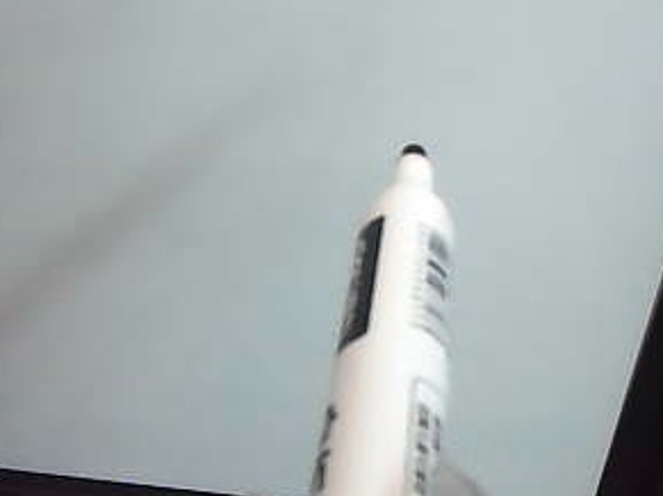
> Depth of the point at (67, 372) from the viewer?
approximately 370mm
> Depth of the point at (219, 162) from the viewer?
approximately 319mm
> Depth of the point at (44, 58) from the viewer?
approximately 305mm
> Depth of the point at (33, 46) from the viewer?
approximately 304mm
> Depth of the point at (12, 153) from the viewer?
approximately 324mm
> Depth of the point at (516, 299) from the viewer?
approximately 339mm
